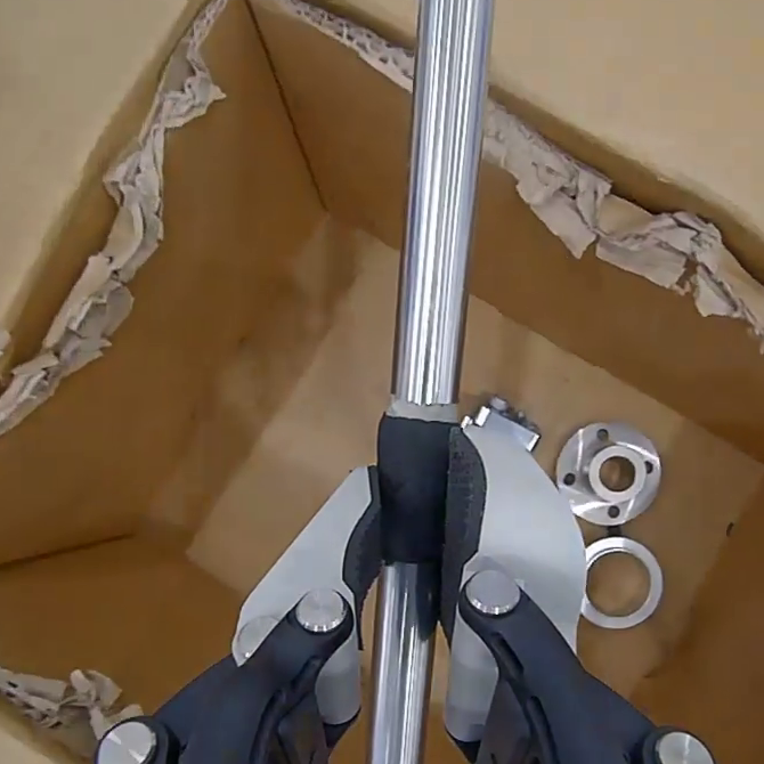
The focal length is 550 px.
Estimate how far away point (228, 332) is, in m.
0.280
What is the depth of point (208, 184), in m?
0.197
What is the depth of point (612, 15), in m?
0.154
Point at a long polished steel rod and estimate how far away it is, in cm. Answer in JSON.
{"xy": [449, 195], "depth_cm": 10.7}
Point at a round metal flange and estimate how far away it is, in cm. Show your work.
Location: (611, 472)
Endpoints: (583, 427), (636, 517)
Apparent span = √((636 − 583)² + (517 − 427)²) = 104 px
Real span ≈ 5.8 cm
Depth = focal length × real span / apparent span = 550 × 5.8 / 104 = 30.7 cm
